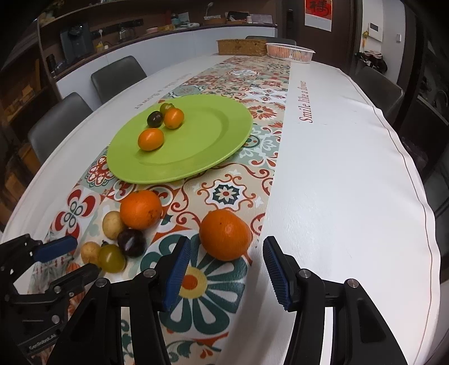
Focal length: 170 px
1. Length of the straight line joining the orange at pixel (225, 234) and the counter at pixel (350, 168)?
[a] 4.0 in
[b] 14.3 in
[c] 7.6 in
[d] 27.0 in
c
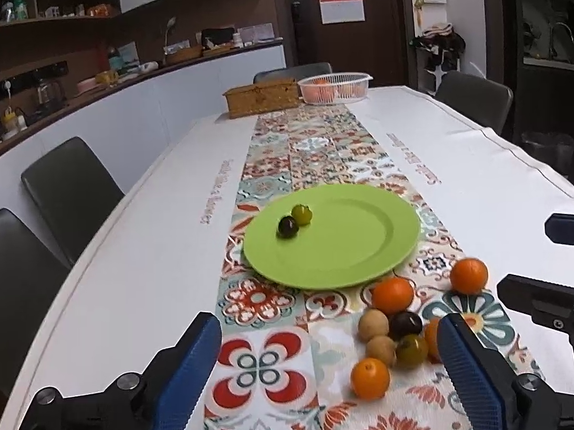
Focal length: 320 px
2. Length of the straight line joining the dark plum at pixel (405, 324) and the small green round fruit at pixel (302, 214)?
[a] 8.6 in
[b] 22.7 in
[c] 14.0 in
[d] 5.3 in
a
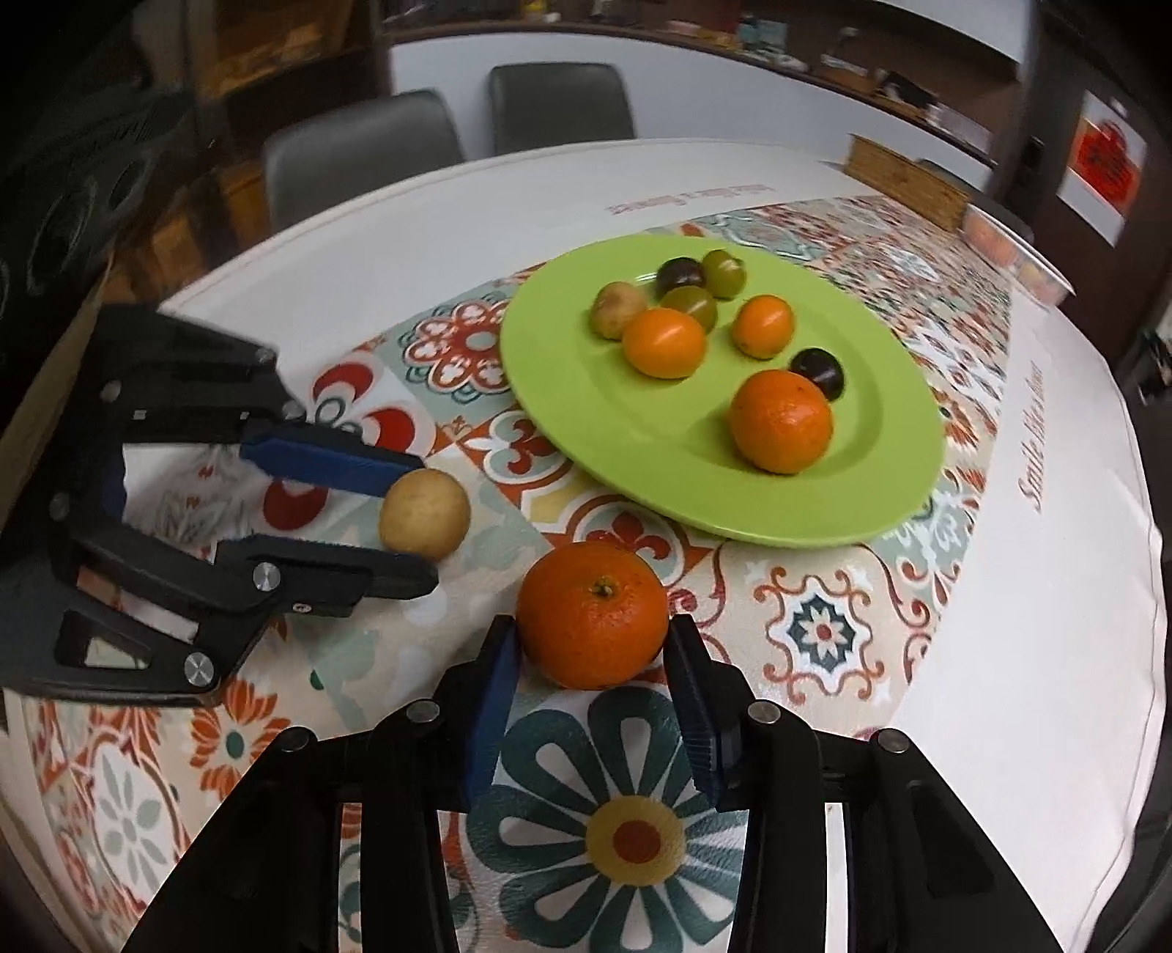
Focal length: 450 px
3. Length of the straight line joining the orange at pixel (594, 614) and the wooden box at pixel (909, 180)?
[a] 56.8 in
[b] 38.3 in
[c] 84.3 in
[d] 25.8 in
b
